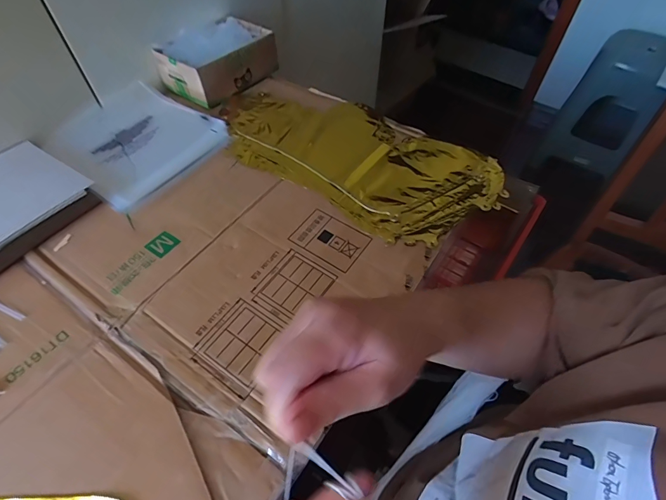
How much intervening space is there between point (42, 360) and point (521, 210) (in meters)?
0.917

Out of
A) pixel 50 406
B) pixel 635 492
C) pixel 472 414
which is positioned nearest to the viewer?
pixel 635 492

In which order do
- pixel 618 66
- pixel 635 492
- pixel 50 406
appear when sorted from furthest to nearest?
1. pixel 618 66
2. pixel 50 406
3. pixel 635 492

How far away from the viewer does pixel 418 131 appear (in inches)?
25.11

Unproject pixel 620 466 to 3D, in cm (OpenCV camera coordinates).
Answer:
(15.6, 11.7, 20.0)

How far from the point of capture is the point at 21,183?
0.511m

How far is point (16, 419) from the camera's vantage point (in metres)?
0.350

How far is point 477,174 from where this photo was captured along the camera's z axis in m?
0.570

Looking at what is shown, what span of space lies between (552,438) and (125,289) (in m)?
0.440

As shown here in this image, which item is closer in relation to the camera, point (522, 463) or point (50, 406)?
point (522, 463)

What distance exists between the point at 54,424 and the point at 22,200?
1.027 ft

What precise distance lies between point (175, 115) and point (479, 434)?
25.37 inches

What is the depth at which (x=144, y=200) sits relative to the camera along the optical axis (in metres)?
0.526

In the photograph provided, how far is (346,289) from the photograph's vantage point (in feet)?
1.442

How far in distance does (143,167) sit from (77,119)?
17.6 centimetres

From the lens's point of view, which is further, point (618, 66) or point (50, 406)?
point (618, 66)

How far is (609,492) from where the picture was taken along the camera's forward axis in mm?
200

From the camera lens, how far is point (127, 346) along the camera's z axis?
0.394 meters

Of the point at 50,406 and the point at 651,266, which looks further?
the point at 651,266

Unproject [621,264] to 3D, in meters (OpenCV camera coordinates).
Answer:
(0.724, 0.037, 0.925)

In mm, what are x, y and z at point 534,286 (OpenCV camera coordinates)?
(181, 33, 331)

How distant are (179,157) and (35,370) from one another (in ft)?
1.124

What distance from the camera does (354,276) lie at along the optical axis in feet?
1.476
